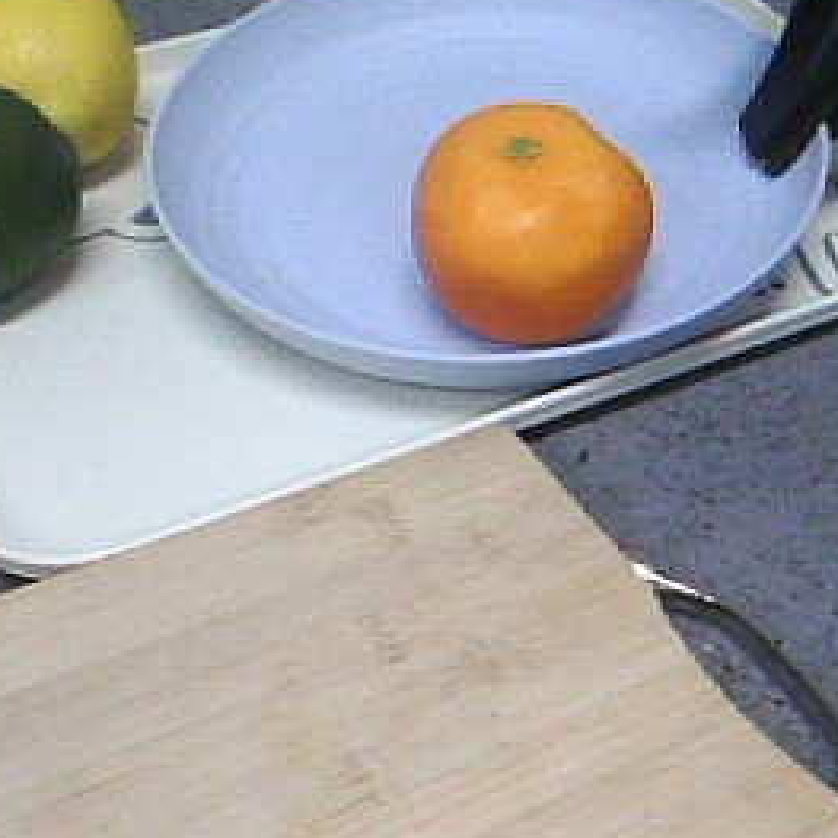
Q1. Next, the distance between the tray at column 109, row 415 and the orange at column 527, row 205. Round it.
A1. 14 cm

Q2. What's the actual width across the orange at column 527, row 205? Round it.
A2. 7 cm

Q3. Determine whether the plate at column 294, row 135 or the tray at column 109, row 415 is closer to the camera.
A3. the tray

